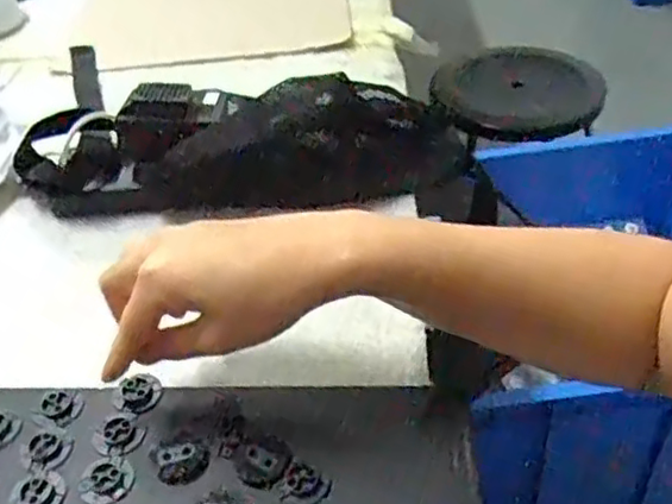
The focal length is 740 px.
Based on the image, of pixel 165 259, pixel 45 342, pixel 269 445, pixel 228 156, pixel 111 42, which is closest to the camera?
pixel 165 259

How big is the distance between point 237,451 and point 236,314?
8.1 cm

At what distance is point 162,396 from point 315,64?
0.426m

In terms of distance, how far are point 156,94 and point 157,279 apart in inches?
8.69

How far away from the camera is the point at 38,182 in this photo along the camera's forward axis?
55.1 centimetres

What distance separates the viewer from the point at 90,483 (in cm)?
38.2

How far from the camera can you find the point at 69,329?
0.490 m

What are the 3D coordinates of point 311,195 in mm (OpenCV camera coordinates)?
(-19, -43, 560)

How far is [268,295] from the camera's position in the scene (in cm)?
35.9

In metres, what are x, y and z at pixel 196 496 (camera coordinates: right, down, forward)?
(-0.070, 0.123, 0.372)

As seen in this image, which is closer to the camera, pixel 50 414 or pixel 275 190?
pixel 50 414

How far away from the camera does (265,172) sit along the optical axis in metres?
0.552

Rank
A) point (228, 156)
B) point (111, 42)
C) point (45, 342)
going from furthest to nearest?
point (111, 42) > point (228, 156) > point (45, 342)

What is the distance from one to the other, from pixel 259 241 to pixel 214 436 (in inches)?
4.57

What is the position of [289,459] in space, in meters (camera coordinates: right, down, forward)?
(-0.024, 0.108, 0.385)

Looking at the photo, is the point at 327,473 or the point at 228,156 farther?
the point at 228,156

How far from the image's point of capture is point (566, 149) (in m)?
1.032

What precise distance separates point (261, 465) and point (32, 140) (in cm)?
32.1

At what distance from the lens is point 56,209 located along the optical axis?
1.826 feet

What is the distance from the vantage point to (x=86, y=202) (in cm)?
55.5

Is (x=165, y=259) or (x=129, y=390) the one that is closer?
(x=165, y=259)

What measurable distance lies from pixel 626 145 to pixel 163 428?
824 millimetres

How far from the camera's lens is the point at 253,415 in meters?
0.403
